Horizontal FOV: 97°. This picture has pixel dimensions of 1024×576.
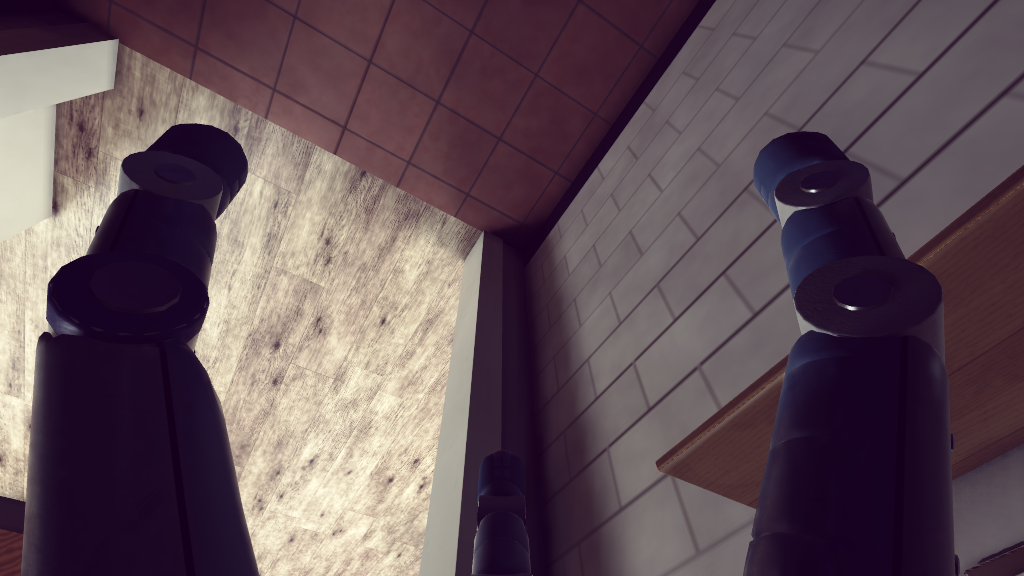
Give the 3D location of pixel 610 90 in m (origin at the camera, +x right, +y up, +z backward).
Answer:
(0.273, 0.548, -1.254)

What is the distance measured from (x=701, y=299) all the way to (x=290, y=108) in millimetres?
1204

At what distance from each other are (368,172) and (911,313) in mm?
1446

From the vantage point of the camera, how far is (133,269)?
6.6cm

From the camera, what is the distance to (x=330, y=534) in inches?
99.50

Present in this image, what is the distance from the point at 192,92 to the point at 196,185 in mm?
1505

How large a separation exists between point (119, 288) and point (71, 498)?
2.9 centimetres

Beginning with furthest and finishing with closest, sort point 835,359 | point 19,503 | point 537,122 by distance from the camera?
point 19,503, point 537,122, point 835,359

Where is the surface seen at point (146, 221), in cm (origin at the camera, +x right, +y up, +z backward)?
(-6.1, 1.1, -7.6)

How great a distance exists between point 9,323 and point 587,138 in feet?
7.182

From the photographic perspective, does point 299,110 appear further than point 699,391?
Yes

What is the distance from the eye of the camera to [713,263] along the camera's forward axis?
669 millimetres

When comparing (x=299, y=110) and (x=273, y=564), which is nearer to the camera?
(x=299, y=110)

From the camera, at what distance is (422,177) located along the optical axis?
1.385 m

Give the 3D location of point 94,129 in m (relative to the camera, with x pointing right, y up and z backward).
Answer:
(-1.195, 0.454, -1.294)

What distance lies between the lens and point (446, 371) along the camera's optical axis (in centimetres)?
184.2

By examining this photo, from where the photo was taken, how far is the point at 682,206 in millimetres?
807

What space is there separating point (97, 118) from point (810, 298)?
1780 mm

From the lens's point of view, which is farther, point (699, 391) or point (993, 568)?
point (699, 391)

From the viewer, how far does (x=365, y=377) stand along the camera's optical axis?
1855mm

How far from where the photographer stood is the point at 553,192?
141.8 centimetres

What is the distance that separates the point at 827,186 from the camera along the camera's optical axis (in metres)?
0.088

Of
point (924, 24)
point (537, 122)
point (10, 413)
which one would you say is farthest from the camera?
point (10, 413)
